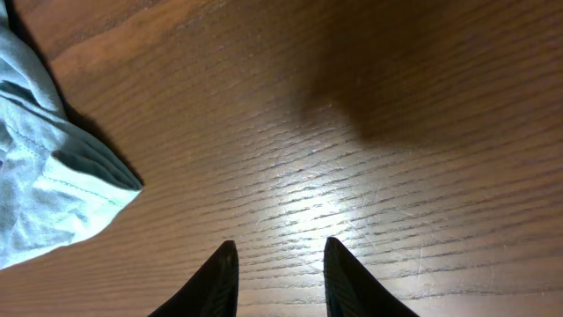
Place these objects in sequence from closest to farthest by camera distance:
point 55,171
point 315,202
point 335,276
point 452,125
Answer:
point 335,276
point 452,125
point 315,202
point 55,171

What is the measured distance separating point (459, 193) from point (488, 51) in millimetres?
57

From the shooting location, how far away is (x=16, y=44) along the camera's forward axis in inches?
6.08

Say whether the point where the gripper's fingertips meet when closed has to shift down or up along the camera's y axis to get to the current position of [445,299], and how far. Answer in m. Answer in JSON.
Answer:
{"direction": "down", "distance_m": 0.035}

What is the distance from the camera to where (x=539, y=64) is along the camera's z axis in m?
0.10

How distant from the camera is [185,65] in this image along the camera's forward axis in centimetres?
13.8

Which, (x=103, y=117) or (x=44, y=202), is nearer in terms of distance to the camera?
(x=103, y=117)

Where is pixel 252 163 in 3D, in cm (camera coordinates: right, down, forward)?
(-1.4, 0.3, 14.4)

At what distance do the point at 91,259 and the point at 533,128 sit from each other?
0.27 metres

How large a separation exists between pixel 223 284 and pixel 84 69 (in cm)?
14.7

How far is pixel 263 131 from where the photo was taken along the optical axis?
13.7cm

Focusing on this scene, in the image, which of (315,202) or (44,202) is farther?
(44,202)

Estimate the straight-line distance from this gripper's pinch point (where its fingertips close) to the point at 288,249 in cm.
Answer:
6.2

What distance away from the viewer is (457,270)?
0.13 meters

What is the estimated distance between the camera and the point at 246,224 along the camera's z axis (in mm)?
157

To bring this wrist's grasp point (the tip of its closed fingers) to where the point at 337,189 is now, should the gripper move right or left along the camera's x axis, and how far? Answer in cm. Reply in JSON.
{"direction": "right", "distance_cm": 2.8}

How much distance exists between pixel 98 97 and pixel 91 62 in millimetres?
18

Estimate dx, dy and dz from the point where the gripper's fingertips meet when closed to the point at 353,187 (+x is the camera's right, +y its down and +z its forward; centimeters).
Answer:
(3.5, -2.0, 3.9)

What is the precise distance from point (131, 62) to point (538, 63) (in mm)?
174

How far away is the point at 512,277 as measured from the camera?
0.418 feet

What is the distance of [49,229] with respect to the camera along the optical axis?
20.1cm

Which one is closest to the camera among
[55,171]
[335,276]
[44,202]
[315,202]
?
[335,276]

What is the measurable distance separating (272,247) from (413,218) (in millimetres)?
74

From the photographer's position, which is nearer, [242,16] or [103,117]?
[242,16]

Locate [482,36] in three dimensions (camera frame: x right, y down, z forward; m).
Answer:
(0.074, -0.044, 0.103)

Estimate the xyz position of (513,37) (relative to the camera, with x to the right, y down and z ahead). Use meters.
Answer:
(0.084, -0.043, 0.101)

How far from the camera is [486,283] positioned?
0.13 meters
